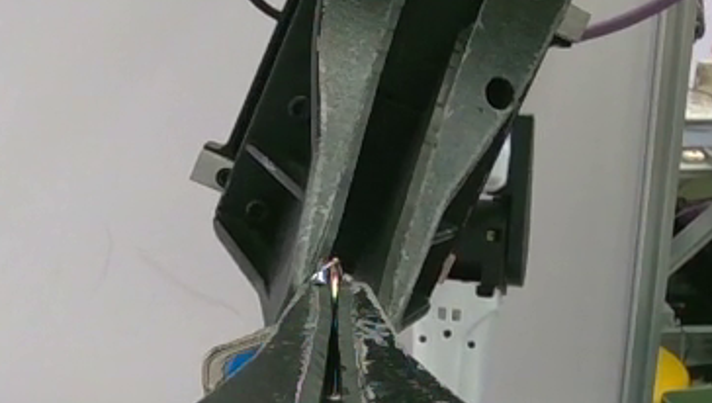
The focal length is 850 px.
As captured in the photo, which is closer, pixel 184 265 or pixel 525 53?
pixel 525 53

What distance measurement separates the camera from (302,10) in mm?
227

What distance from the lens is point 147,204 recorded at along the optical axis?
81.6 cm

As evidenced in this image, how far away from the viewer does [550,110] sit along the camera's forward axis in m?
0.80

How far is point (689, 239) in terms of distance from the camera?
90.67 inches

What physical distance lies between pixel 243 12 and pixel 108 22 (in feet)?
0.40

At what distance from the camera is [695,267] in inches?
95.17

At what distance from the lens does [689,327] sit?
2.44m

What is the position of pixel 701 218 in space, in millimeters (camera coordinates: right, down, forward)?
(919, 44, 2261)

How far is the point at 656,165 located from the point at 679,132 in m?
0.04

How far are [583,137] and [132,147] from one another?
0.43 meters

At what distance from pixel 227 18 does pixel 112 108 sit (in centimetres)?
13.8

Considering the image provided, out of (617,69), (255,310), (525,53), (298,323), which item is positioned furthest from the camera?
(255,310)

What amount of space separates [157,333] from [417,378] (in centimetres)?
79.6

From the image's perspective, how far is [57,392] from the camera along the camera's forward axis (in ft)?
2.85

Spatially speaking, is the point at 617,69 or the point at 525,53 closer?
the point at 525,53

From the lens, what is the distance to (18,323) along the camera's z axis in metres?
0.85

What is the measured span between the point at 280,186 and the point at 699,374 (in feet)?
8.02

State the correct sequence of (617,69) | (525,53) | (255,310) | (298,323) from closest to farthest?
(298,323) < (525,53) < (617,69) < (255,310)

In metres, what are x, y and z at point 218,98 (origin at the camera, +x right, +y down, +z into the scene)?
(-0.128, -0.095, 0.785)

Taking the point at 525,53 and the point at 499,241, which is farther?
the point at 499,241

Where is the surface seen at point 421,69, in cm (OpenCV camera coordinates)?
(1.7, -3.4, 22.1)

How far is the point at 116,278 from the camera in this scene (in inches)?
32.98
